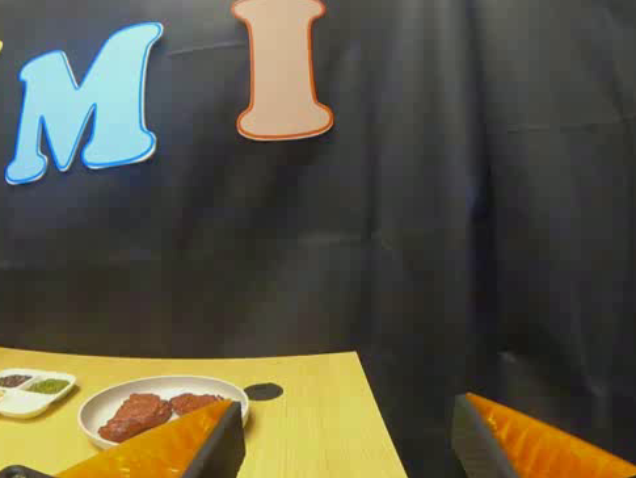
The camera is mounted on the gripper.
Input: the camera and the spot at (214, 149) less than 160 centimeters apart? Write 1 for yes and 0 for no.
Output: 1
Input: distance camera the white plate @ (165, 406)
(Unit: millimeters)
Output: Approximately 457 millimeters.
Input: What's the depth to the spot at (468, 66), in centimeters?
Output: Roughly 61.6 centimeters from the viewpoint.
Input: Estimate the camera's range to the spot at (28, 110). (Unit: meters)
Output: Somewhere near 0.668 meters.
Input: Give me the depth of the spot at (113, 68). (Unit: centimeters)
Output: 66.0 centimeters.
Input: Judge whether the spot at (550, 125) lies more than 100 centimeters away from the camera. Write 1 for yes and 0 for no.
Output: 0
